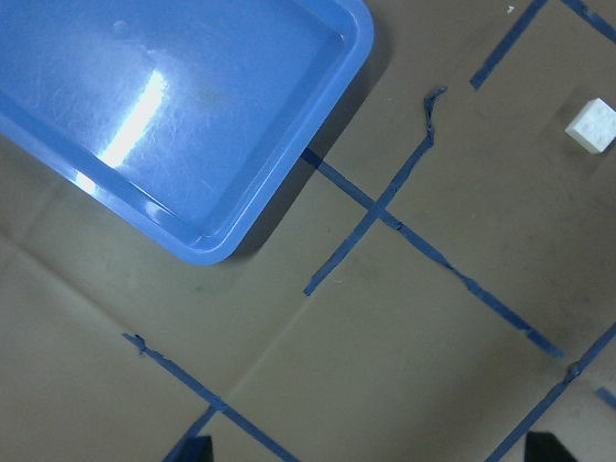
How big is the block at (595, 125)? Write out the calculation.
Real span ≈ 3.5 cm
Edges: (580, 113), (612, 139)
Span in pixels = √((612 − 580)² + (139 − 113)²) = 41 px
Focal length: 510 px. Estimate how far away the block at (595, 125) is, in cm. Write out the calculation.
Depth = focal length × real span ÷ span in pixels = 510 × 3.5 ÷ 41 = 43.5 cm
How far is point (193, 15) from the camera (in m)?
0.45
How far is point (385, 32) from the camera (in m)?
0.44
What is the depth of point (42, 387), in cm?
49.9
